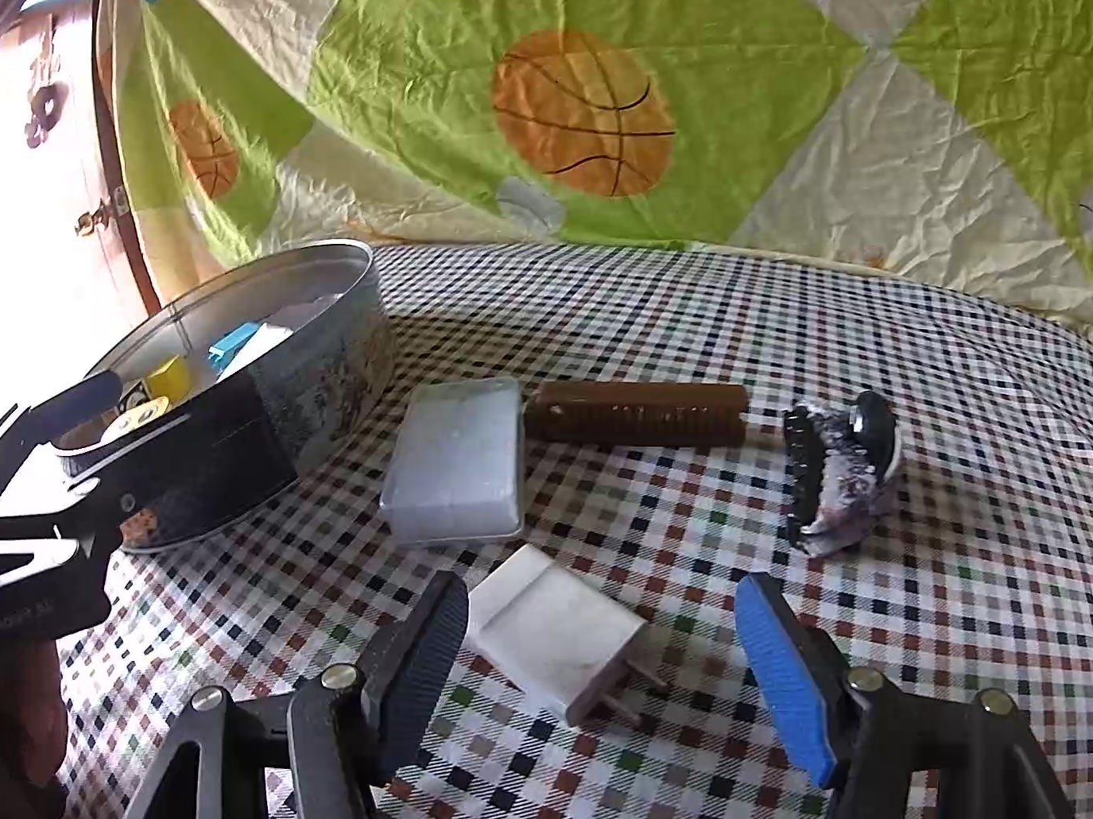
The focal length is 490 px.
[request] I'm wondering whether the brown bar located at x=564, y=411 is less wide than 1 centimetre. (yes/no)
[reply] no
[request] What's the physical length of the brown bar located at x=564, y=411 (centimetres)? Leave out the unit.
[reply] 9.4
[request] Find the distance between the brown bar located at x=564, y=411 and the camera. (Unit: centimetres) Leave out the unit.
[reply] 20.9
